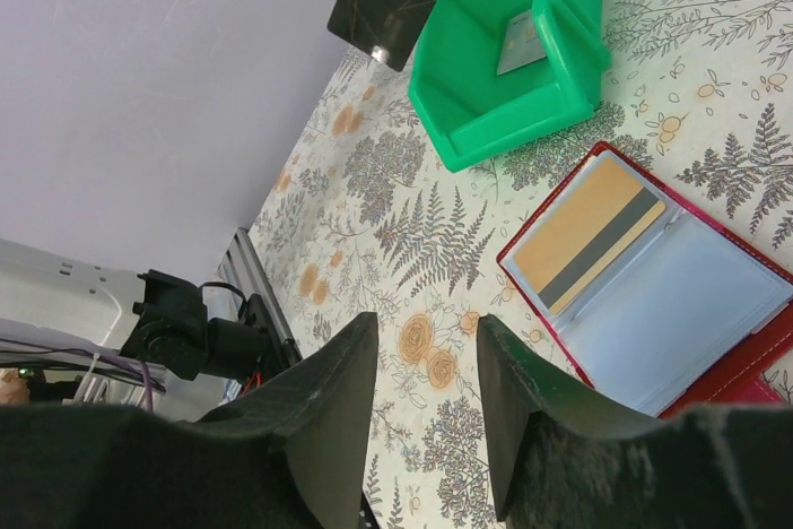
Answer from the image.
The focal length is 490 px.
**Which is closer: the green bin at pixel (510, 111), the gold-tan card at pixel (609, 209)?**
The gold-tan card.

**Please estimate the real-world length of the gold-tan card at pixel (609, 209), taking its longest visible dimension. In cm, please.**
8.6 centimeters.

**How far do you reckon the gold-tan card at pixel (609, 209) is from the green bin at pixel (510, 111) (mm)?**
96 millimeters.

